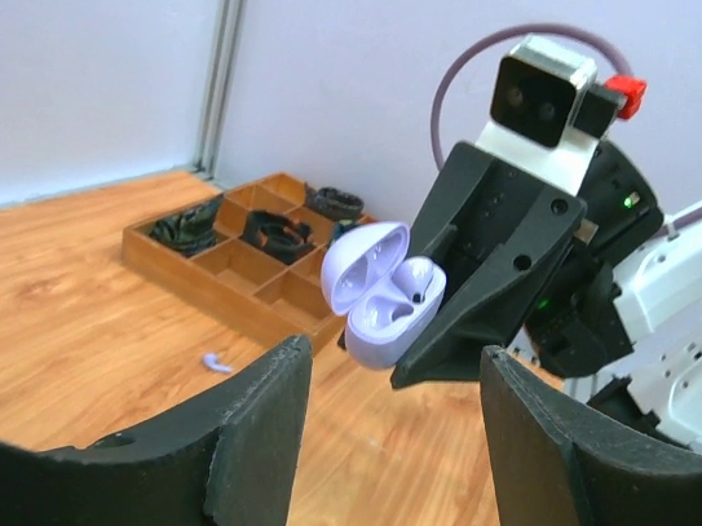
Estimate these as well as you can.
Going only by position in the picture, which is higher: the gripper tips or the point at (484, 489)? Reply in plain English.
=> The gripper tips are higher in the picture.
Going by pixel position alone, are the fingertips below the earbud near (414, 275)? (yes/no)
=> Yes.
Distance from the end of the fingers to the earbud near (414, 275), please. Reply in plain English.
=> Close to 4.7 centimeters.
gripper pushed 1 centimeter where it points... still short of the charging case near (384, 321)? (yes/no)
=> Yes.
